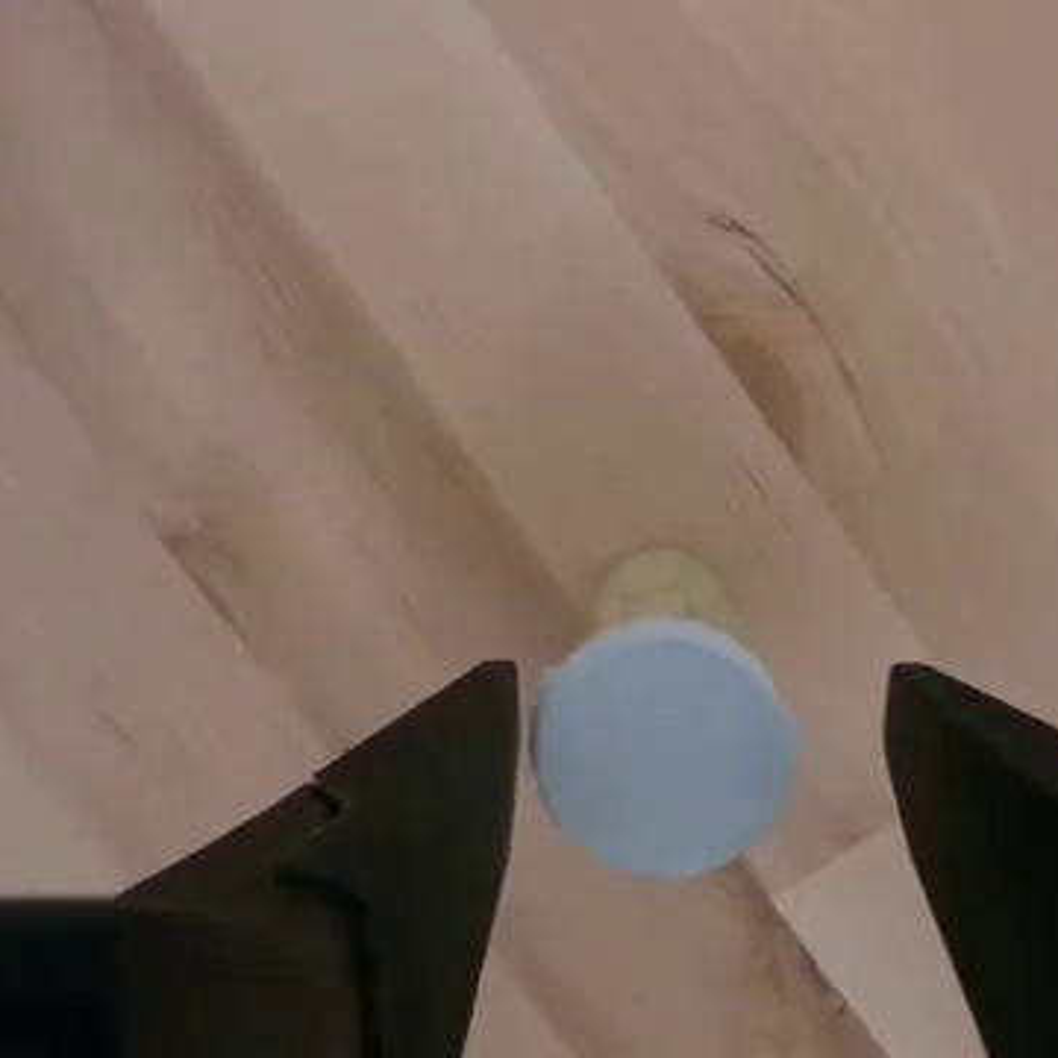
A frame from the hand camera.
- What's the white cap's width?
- Looks like 2.5 centimeters.
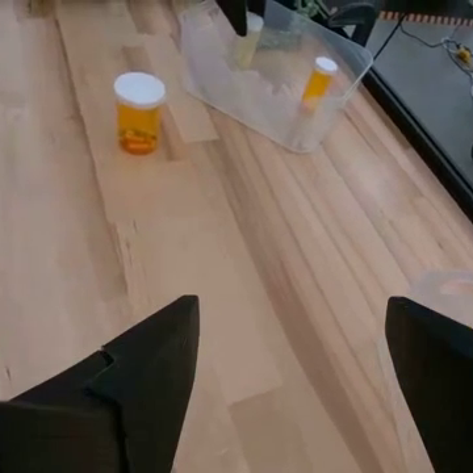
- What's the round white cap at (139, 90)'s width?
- Looks like 4.4 centimeters.
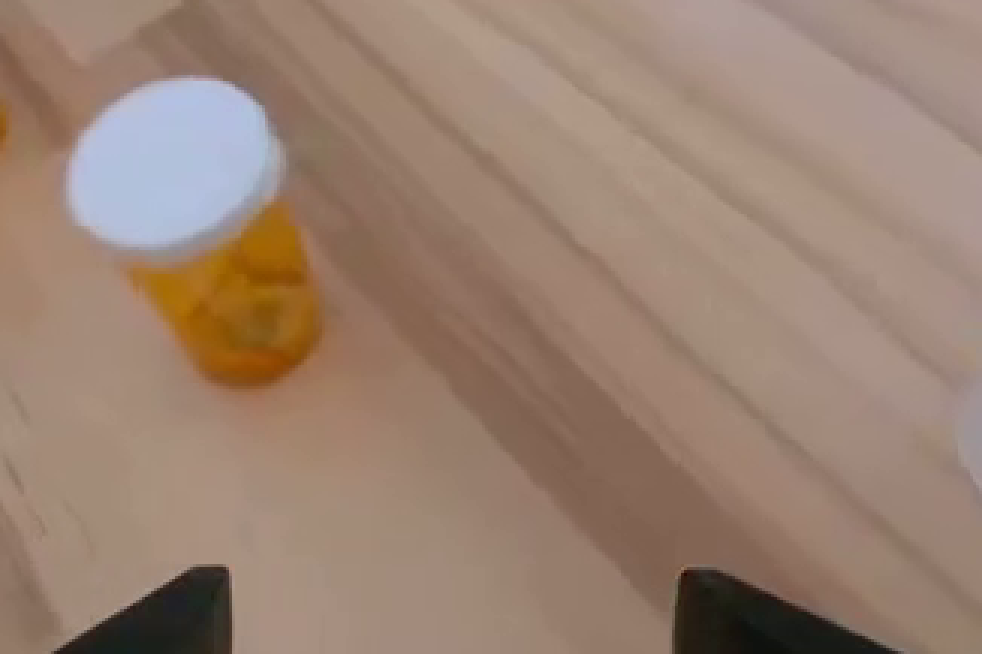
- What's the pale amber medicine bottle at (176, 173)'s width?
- Looks like 4.1 centimeters.
